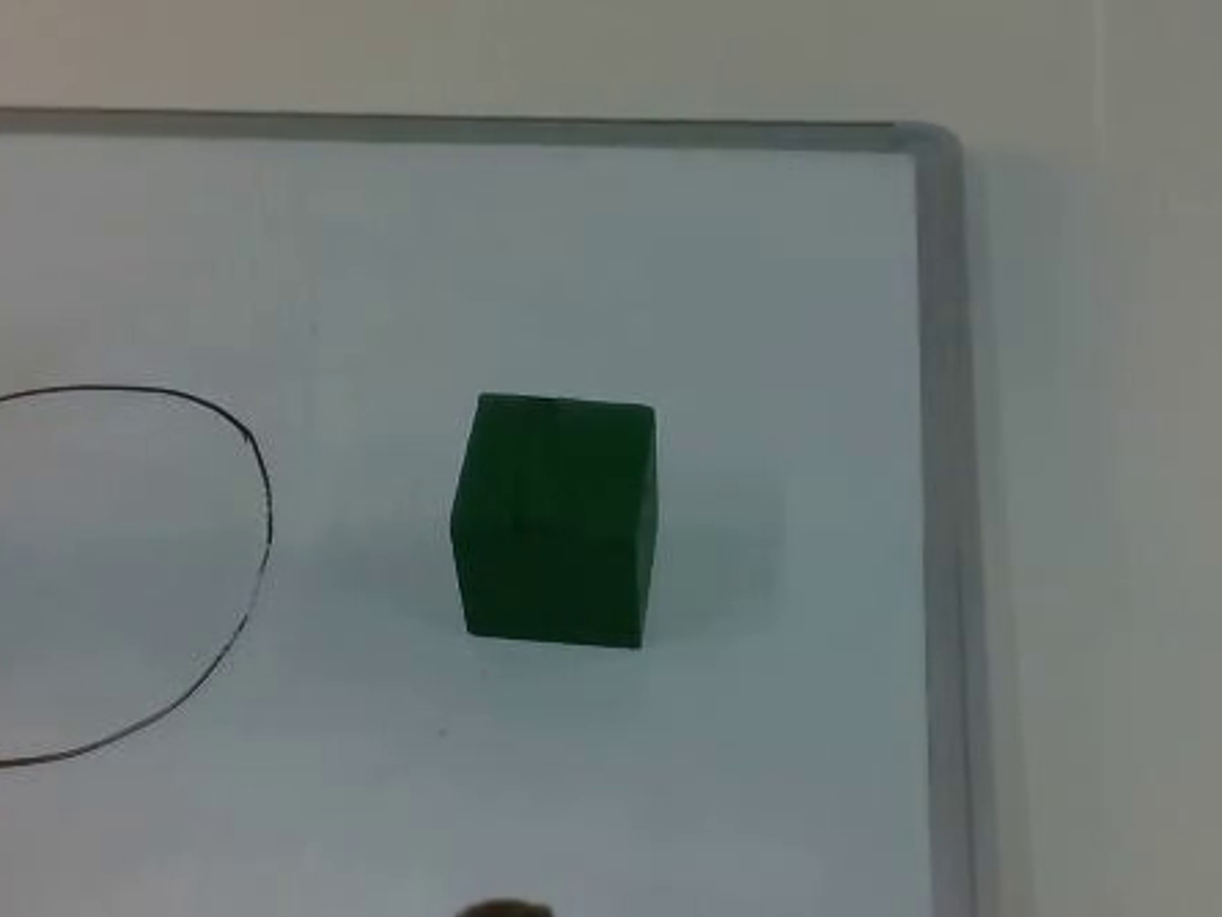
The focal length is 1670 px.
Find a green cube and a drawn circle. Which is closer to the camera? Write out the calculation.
Green cube: pixel (558, 481), depth ≈ 44.0 cm
Drawn circle: pixel (83, 520), depth ≈ 51.1 cm
Compare the depths: 44.0 < 51.1
Closer to the camera: green cube
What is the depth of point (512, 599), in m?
0.46
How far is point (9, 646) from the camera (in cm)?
48.2
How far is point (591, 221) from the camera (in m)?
0.59
